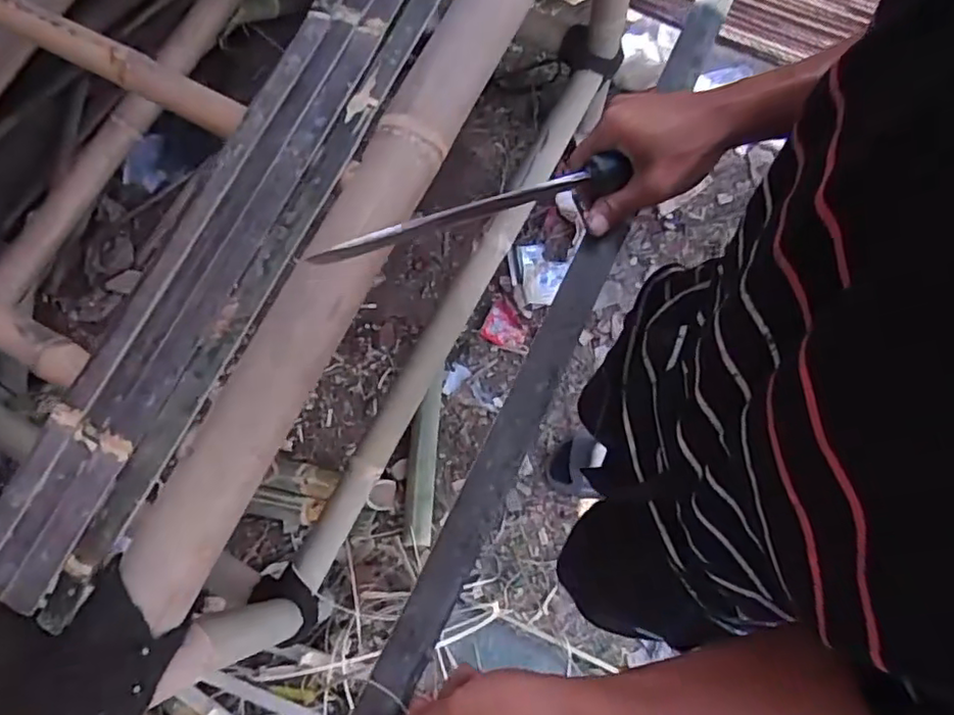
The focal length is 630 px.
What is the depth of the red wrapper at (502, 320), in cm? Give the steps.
Opposite edges: (508, 300), (488, 342)
Actual span ≈ 10.9 cm
Span in the image = √((508 - 488)² + (342 - 300)²) = 47 px
Distance from the camera = focal length × actual span / span in the image = 630 × 10.9 / 47 = 146.1 cm
